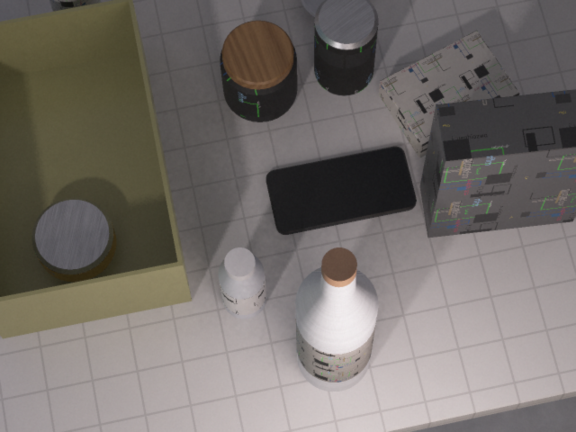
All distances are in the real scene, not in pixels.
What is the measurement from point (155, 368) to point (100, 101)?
309 millimetres

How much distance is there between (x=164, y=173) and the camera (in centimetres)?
147.0

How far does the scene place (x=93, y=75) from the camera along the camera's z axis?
163.7 centimetres

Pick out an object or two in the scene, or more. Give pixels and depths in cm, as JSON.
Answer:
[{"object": "box", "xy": [500, 164], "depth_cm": 139.0}]

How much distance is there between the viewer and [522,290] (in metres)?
1.548

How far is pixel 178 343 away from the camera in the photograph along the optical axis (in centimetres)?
153.3

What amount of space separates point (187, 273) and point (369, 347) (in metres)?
0.239

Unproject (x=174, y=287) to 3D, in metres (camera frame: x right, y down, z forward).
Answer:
(-0.115, 0.072, 1.495)

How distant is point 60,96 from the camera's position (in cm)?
162.9

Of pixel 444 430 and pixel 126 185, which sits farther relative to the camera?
pixel 444 430

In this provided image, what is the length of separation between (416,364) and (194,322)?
0.234 metres

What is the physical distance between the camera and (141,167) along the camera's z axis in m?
1.598

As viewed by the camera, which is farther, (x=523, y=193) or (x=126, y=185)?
(x=126, y=185)

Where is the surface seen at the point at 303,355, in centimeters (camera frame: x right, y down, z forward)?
(1.5, 13.6, 143.9)

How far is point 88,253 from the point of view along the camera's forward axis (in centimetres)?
152.8

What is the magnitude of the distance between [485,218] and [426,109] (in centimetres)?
13.9

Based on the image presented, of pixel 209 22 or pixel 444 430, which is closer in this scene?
pixel 209 22

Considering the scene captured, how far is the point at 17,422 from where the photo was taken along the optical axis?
1.507 metres
